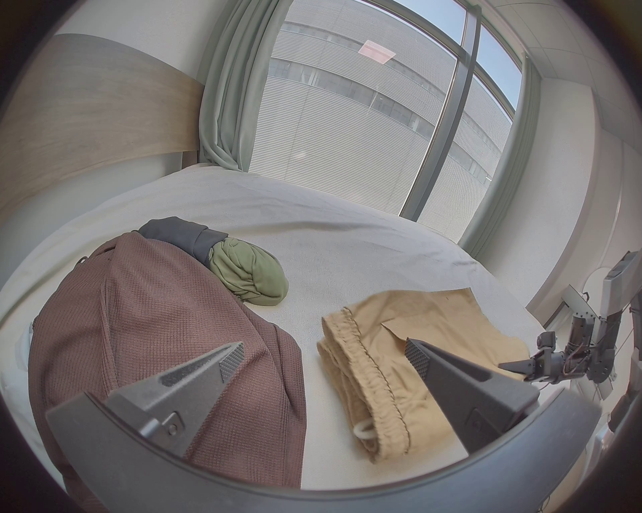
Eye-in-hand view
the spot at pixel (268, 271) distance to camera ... 23 centimeters
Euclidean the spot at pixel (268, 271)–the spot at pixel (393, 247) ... 47 centimeters
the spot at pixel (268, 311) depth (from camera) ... 22 centimeters
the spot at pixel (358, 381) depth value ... 13 centimeters
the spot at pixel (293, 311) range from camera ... 23 centimeters
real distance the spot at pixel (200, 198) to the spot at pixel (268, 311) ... 44 centimeters
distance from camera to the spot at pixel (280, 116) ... 90 centimeters
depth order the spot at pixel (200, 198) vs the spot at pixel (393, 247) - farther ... the spot at pixel (393, 247)
